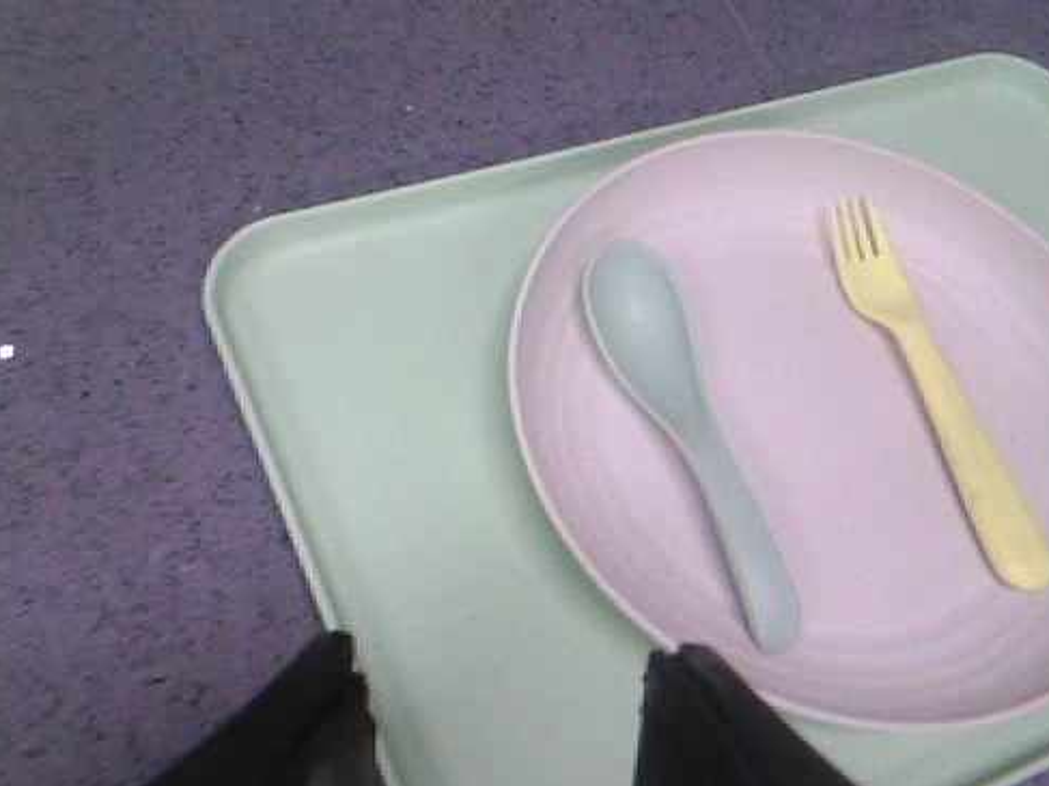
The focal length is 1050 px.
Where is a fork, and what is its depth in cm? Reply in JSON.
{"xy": [1009, 532], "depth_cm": 35.5}
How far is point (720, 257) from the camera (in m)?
0.396
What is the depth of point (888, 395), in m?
0.381
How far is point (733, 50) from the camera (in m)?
0.450
